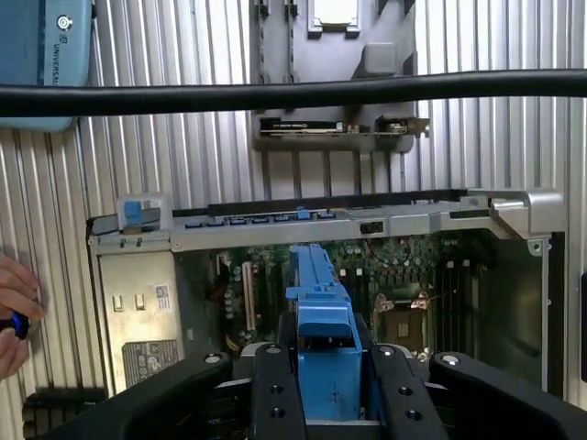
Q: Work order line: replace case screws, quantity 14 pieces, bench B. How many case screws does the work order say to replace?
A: The work order says to replace 14 case screws.
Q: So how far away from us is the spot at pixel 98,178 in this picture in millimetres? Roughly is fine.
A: ~470 millimetres
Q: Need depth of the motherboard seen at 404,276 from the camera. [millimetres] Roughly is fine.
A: ~464 millimetres
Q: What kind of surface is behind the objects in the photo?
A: The objects are on a ridged, silvery-grey surface that looks like metal.
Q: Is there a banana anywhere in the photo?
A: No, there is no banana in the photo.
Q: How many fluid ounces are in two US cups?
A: There are 16 US fluid ounces in two US cups.
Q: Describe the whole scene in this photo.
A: An open computer case with a green circuit board inside lies on a ridged, silvery surface. A black gripper reaches in from the bottom of the view with a blue part between its fingers, and a black cable runs across the top. Part of a person's hand shows at the left edge.
